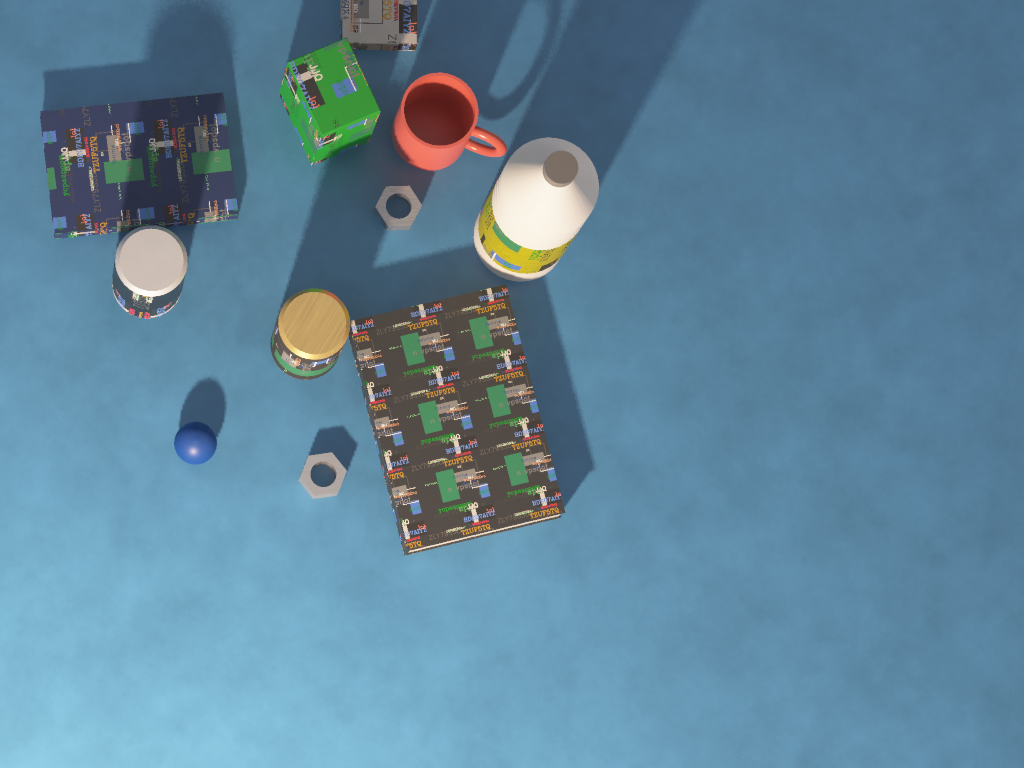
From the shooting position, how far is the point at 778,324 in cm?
413.5

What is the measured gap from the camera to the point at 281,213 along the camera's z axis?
409.6cm

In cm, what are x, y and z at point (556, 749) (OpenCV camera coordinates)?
(4.1, 34.1, 404.4)

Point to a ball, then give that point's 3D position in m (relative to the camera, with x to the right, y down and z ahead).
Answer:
(195, 443), at (-0.293, 0.055, 4.011)

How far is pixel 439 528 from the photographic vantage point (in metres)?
4.030

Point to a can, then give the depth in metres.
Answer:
[149, 271], 3.949 metres

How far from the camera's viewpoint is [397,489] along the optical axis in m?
4.031

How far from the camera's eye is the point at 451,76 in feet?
13.248

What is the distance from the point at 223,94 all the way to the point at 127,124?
0.095 m

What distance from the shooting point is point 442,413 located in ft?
13.279

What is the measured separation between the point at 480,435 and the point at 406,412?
7.2cm

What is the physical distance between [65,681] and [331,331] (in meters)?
0.408

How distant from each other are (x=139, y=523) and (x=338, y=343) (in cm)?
26.2

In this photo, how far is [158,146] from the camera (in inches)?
160.22

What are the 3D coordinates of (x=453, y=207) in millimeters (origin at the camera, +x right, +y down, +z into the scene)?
(-55, -167, 4116)

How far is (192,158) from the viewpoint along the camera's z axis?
13.358ft
